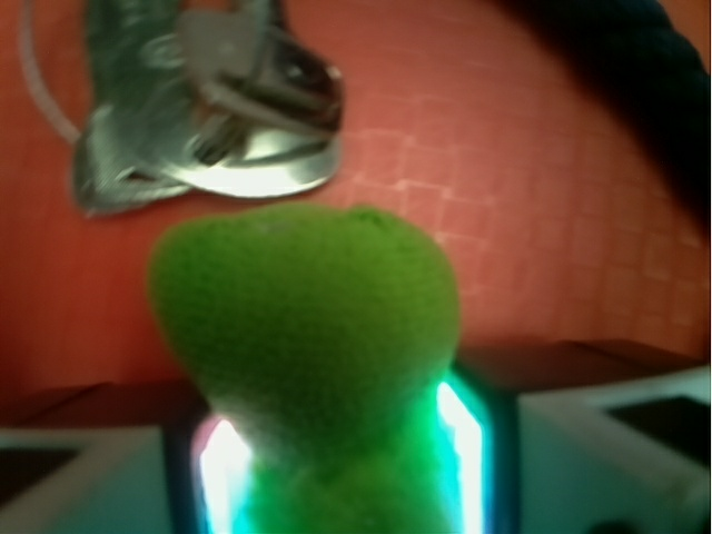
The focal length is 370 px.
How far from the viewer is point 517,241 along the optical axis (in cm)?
6.8

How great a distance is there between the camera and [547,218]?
6.8 cm

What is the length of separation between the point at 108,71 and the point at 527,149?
7.8cm

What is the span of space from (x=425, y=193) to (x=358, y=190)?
12 mm

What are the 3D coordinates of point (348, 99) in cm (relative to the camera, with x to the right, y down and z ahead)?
(0.2, -3.2, 6.7)

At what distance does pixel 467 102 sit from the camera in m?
0.068

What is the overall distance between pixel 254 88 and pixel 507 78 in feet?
0.160

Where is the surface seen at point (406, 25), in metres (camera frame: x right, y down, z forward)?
(0.013, -0.048, 0.068)

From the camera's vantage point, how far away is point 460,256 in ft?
0.219

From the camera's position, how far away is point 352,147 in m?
0.067

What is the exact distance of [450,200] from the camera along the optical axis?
6.7 centimetres

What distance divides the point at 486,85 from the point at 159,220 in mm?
66

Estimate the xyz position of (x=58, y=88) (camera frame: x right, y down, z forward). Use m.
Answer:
(-0.054, -0.036, 0.065)

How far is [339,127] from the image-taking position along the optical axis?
0.200 feet

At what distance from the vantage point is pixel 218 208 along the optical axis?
65 millimetres

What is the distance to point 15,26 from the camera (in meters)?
0.066

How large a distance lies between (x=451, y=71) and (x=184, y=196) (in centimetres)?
5.5
